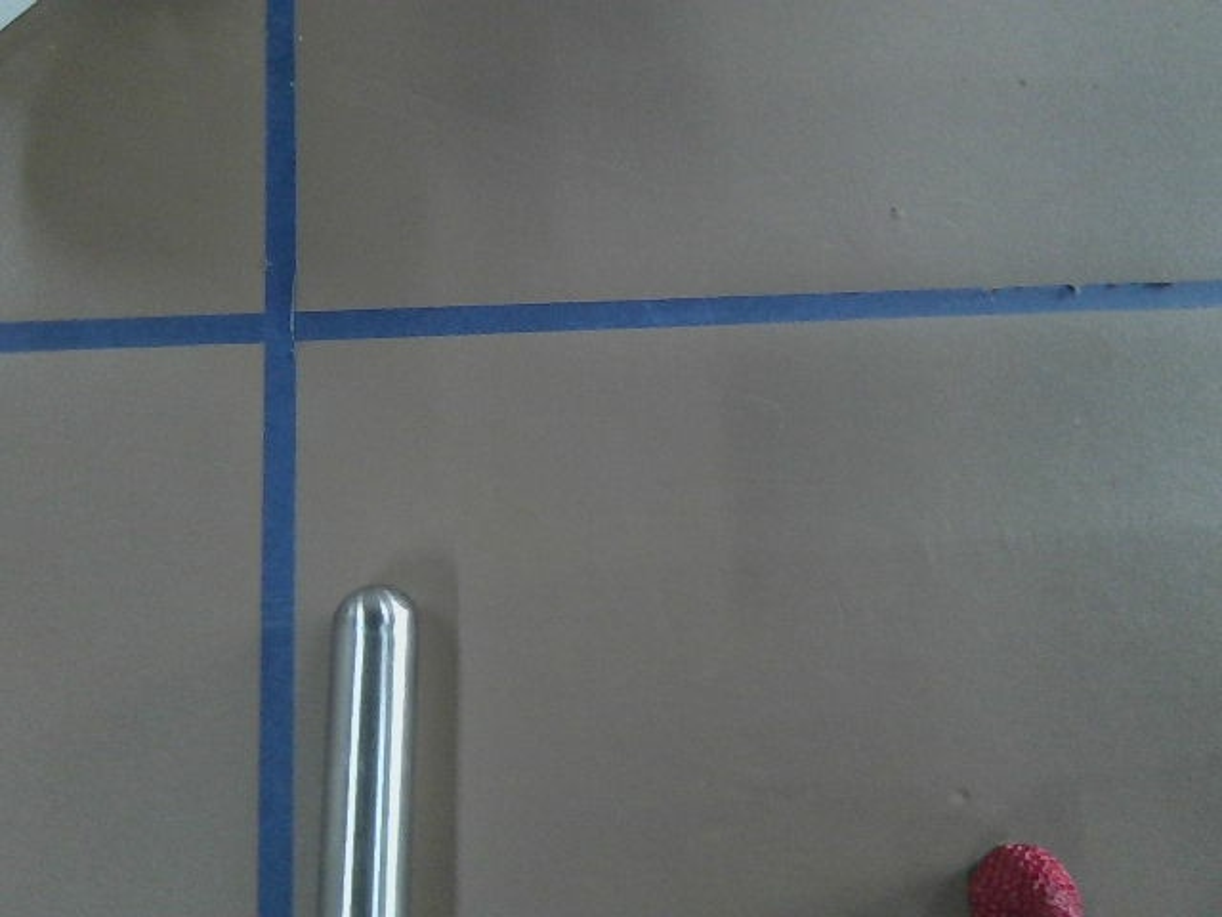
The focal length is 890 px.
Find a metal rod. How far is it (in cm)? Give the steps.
Pixel: (367, 810)
Edges: (330, 751), (412, 753)
Size in pixels = √((412 - 330)² + (753 - 751)²) = 82 px
Physical size ≈ 2.3 cm
Distance from the camera = focal length × physical size / size in pixels = 890 × 2.3 / 82 = 25.0 cm
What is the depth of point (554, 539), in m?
0.275
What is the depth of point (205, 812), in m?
0.254
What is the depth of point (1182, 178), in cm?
31.3
